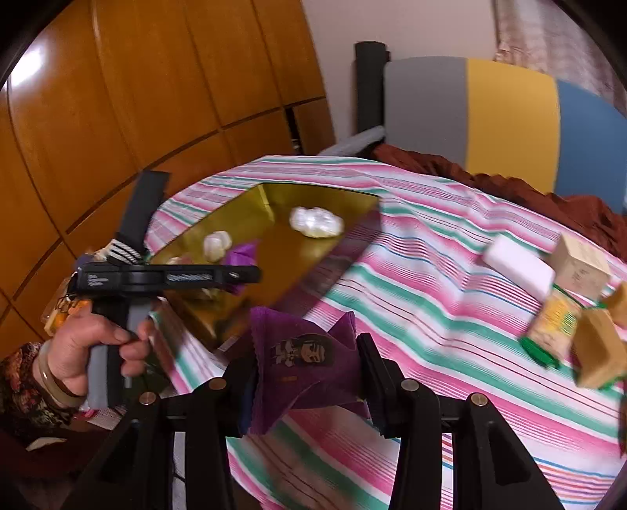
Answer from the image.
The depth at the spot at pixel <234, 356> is 185 millimeters.
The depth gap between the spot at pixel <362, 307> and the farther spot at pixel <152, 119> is 359 millimeters.
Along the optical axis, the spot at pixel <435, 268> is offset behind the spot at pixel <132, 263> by 101 millimeters.
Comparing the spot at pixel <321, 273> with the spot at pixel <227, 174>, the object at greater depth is the spot at pixel <227, 174>.
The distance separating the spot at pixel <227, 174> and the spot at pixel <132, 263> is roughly 717 millimeters.
